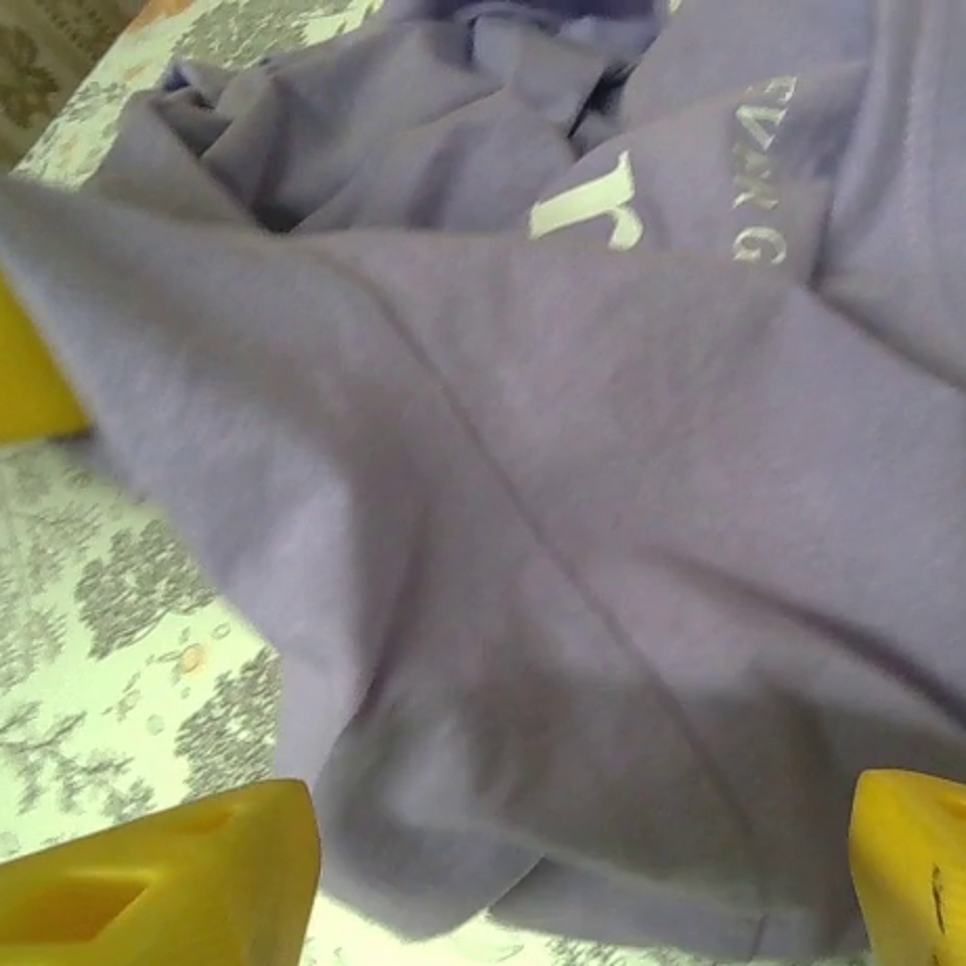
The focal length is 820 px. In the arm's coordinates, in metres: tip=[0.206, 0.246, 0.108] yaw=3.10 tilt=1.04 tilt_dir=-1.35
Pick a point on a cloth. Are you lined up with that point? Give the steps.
Cloth: pixel (631, 428)
Where the gripper would land if it went straight down: (714, 867)
Gap right in the picture ≈ -0.002 m
Gap up in the picture ≈ 0.075 m
Picture right, in the arm's axes = (cos(yaw), sin(yaw)) = (cos(3.10), sin(3.10)) = (-0.999, 0.042)
Picture up, in the arm's axes = (-sin(yaw), cos(yaw)) = (-0.042, -0.999)
Move = gap right × picture right + gap up × picture up = -0.002 × (-0.999, 0.042) + 0.075 × (-0.042, -0.999) = (-0.001, -0.075) m
Goal = tip + move = (0.206, 0.246) + (-0.001, -0.075) = (0.205, 0.171) m
Distance to move = √((-0.001)² + (-0.075)²) = 0.075 m
Lined up (within 0.02 m)? 0.075 ≥ 0.02, so no
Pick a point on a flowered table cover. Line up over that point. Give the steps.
Flowered table cover: pixel (80, 686)
Where the gripper would land if it went straight down: (714, 867)
Gap right in the picture ≈ -0.227 m
Gap up in the picture ≈ 0.076 m
Picture right, in the arm's axes = (cos(yaw), sin(yaw)) = (cos(3.10), sin(3.10)) = (-0.999, 0.042)
Picture up, in the arm's axes = (-sin(yaw), cos(yaw)) = (-0.042, -0.999)
Move = gap right × picture right + gap up × picture up = -0.227 × (-0.999, 0.042) + 0.076 × (-0.042, -0.999) = (0.224, -0.085) m
Goal = tip + move = (0.206, 0.246) + (0.224, -0.085) = (0.430, 0.161) m
Distance to move = √(0.224² + (-0.085)²) = 0.240 m
Lined up before moving (within 0.02 m)? 0.240 ≥ 0.02, so no
